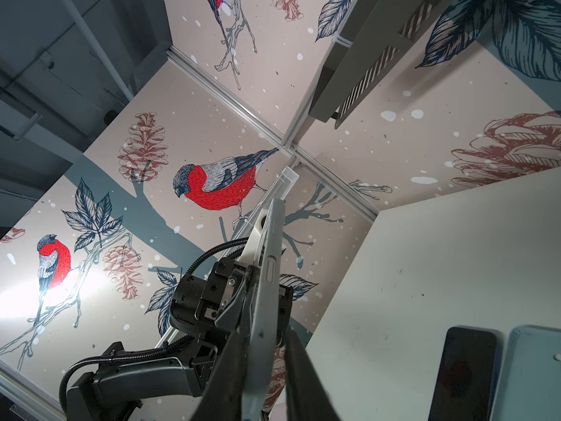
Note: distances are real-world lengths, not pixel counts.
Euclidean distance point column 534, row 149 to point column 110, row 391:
79.0cm
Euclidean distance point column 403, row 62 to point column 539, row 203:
31.6cm
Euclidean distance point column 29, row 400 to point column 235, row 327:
82.5cm
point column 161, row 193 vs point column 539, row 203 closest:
point column 539, row 203
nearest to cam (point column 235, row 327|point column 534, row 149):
point column 235, row 327
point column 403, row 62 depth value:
46.0cm
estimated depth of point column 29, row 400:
59.7cm
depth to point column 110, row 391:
34.1cm
